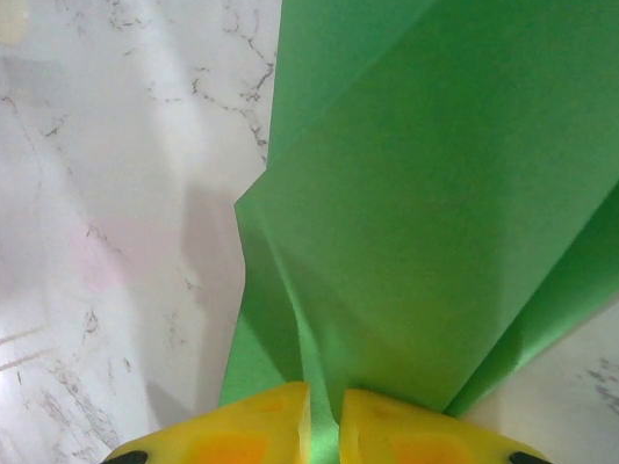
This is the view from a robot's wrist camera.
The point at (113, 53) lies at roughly 5 in from the camera.
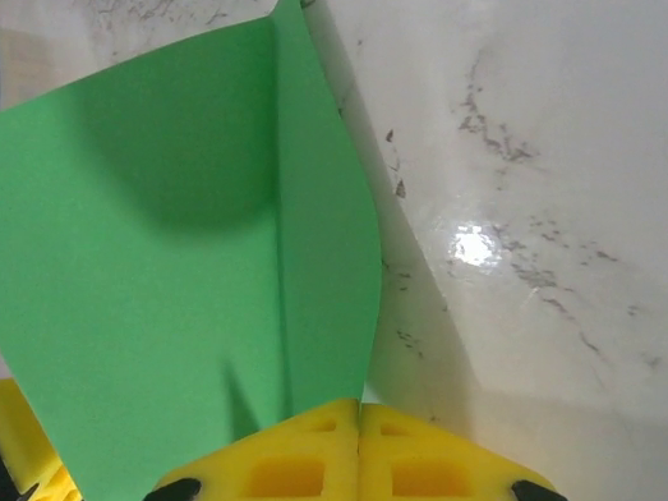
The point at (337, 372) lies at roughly 4 in from the camera.
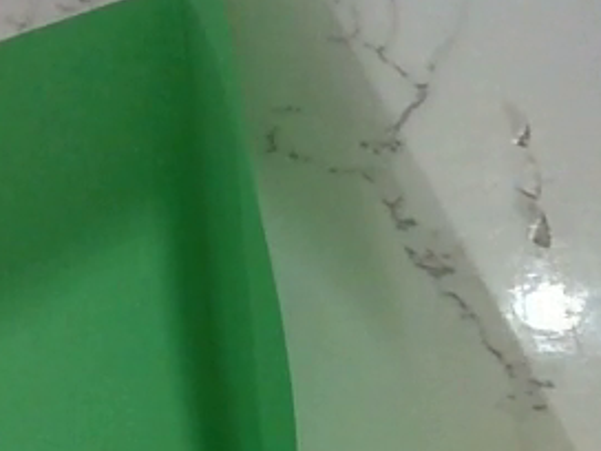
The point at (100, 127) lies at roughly 4 in from the camera.
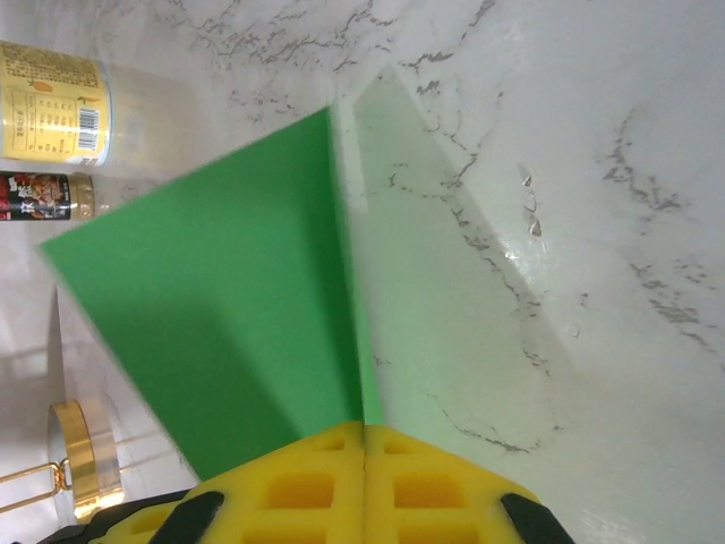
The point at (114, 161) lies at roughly 12 in from the camera.
